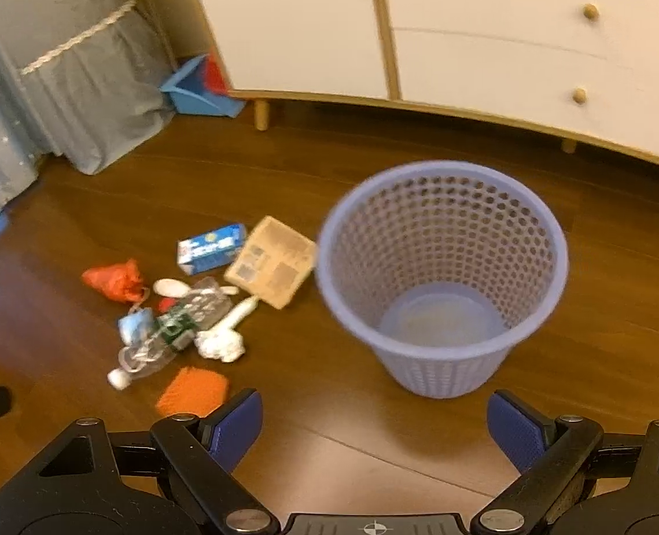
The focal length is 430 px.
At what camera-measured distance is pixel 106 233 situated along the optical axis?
0.886m

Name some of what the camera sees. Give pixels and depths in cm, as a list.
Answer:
- bin [442, 273]: 55.2 cm

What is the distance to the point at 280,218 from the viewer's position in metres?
0.773

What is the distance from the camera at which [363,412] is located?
0.523 metres

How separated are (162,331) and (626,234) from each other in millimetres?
755

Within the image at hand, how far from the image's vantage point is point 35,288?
84.9cm

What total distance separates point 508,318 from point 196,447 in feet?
1.566

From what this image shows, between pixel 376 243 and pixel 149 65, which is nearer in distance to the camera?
pixel 376 243

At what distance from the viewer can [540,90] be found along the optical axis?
0.532m

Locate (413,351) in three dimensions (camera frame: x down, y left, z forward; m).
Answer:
(0.070, -0.070, 0.348)

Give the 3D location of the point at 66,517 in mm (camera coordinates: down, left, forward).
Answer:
(38, 43, 49)

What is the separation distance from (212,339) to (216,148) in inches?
21.03

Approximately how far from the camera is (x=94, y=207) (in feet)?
3.179

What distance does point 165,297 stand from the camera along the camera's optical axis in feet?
2.358

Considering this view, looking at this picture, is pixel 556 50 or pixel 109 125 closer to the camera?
pixel 556 50

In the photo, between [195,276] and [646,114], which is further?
[195,276]

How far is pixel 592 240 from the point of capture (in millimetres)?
597

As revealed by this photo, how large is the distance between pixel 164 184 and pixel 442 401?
30.28 inches
